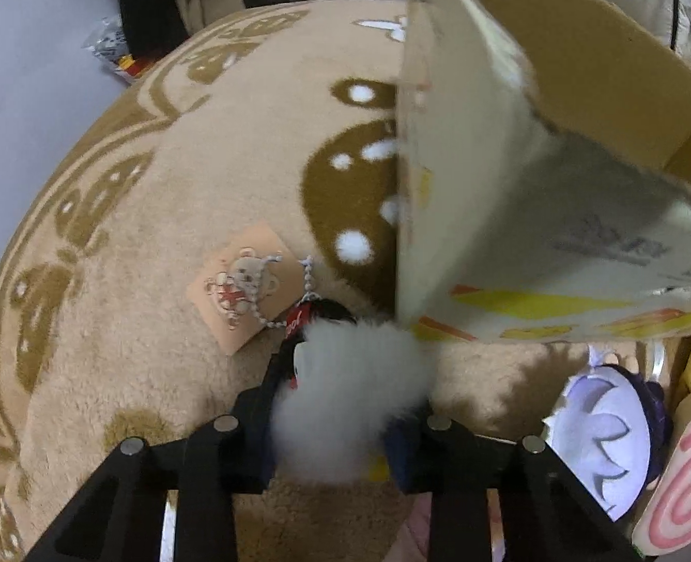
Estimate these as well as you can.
From the camera's point of view, is the spot at (339, 180) or the spot at (454, 282) farther away?
=> The spot at (339, 180).
How much distance separates the camera from the spot at (241, 360) in inches?
=> Roughly 4.9 inches.
Is the spot at (185, 386) or is the spot at (525, 181) the farther one from the camera?
=> The spot at (185, 386).
How far would I have to move to get from the spot at (79, 413) to the spot at (525, 181) in a straight line in inches?
=> Roughly 7.6 inches.
Depth of the spot at (79, 413) from the viewer in inches?
=> Roughly 4.3 inches.
